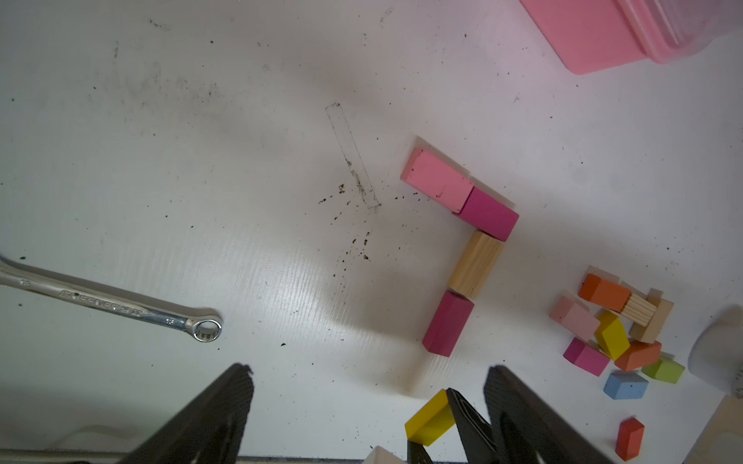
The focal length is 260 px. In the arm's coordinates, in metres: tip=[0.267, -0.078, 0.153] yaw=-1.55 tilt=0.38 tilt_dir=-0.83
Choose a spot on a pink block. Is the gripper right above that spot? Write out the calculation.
Pink block: pixel (429, 174)
Going straight down, the gripper lands at: (324, 256)
Error right in the picture ≈ 0.087 m
Error up in the picture ≈ 0.065 m
Picture right, in the arm's axes = (cos(yaw), sin(yaw)) = (cos(-1.55), sin(-1.55)) = (0.021, -1.000)
Picture up, in the arm's axes = (-sin(yaw), cos(yaw)) = (1.000, 0.021)
Move = error right · picture right + error up · picture up = 0.087 · (0.021, -1.000) + 0.065 · (1.000, 0.021) = (0.067, -0.086) m
New position = tip + move = (0.267, -0.078) + (0.067, -0.086) = (0.334, -0.164) m
Distance to move = √(0.067² + (-0.086)²) = 0.109 m
Lined up (within 0.02 m)? 0.109 ≥ 0.02, so no
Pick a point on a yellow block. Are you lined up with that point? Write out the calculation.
Yellow block: pixel (432, 421)
Going straight down, the gripper lands at: (324, 256)
Error right in the picture ≈ 0.082 m
Error up in the picture ≈ -0.136 m
Picture right, in the arm's axes = (cos(yaw), sin(yaw)) = (cos(-1.55), sin(-1.55)) = (0.021, -1.000)
Picture up, in the arm's axes = (-sin(yaw), cos(yaw)) = (1.000, 0.021)
Move = error right · picture right + error up · picture up = 0.082 · (0.021, -1.000) + (-0.136) · (1.000, 0.021) = (-0.134, -0.085) m
New position = tip + move = (0.267, -0.078) + (-0.134, -0.085) = (0.133, -0.163) m
Distance to move = √((-0.134)² + (-0.085)²) = 0.159 m
Lined up (within 0.02 m)? 0.159 ≥ 0.02, so no
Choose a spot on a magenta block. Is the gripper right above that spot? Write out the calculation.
Magenta block: pixel (486, 213)
Going straight down, the gripper lands at: (324, 256)
Error right in the picture ≈ 0.147 m
Error up in the picture ≈ 0.032 m
Picture right, in the arm's axes = (cos(yaw), sin(yaw)) = (cos(-1.55), sin(-1.55)) = (0.021, -1.000)
Picture up, in the arm's axes = (-sin(yaw), cos(yaw)) = (1.000, 0.021)
Move = error right · picture right + error up · picture up = 0.147 · (0.021, -1.000) + 0.032 · (1.000, 0.021) = (0.035, -0.146) m
New position = tip + move = (0.267, -0.078) + (0.035, -0.146) = (0.302, -0.224) m
Distance to move = √(0.035² + (-0.146)²) = 0.150 m
Lined up (within 0.02 m)? 0.150 ≥ 0.02, so no
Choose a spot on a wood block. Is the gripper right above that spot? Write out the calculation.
Wood block: pixel (483, 248)
Going straight down, the gripper lands at: (324, 256)
Error right in the picture ≈ 0.150 m
Error up in the picture ≈ -0.001 m
Picture right, in the arm's axes = (cos(yaw), sin(yaw)) = (cos(-1.55), sin(-1.55)) = (0.021, -1.000)
Picture up, in the arm's axes = (-sin(yaw), cos(yaw)) = (1.000, 0.021)
Move = error right · picture right + error up · picture up = 0.150 · (0.021, -1.000) + (-0.001) · (1.000, 0.021) = (0.002, -0.150) m
New position = tip + move = (0.267, -0.078) + (0.002, -0.150) = (0.269, -0.228) m
Distance to move = √(0.002² + (-0.150)²) = 0.150 m
Lined up (within 0.02 m)? 0.150 ≥ 0.02, so no
